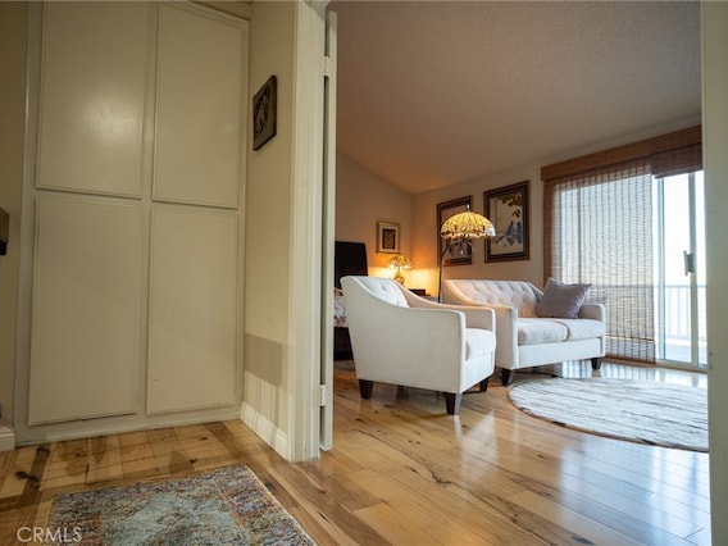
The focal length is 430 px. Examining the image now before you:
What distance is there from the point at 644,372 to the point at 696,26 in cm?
272

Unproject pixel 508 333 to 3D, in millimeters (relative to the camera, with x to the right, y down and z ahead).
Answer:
(1055, 445, 3096)

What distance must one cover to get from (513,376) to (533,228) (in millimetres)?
2444

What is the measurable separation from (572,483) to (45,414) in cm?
220

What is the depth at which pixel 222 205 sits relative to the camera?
234 cm

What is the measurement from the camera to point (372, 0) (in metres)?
3.55

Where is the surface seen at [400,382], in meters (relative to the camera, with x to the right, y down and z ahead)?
(0.22, 0.67, 2.58)

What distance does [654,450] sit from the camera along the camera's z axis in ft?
6.05

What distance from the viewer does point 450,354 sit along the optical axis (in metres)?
2.40

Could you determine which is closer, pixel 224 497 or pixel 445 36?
pixel 224 497

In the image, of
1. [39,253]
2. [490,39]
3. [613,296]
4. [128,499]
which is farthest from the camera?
[613,296]

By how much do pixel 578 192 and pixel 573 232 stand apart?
0.45m

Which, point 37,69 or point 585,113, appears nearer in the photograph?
point 37,69

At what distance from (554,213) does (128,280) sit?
4.48 m

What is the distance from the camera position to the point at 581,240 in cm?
471

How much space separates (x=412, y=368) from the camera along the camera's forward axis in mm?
2534

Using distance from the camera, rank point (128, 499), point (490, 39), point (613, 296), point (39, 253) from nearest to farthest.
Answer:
point (128, 499), point (39, 253), point (490, 39), point (613, 296)

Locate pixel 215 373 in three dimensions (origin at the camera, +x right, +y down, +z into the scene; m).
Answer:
(-0.79, 0.54, 2.28)

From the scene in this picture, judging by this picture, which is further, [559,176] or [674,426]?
[559,176]

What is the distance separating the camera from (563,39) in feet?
11.0

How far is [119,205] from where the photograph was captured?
6.92 feet

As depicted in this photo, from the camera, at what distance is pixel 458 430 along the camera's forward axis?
6.97ft

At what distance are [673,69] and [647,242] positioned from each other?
5.17 ft
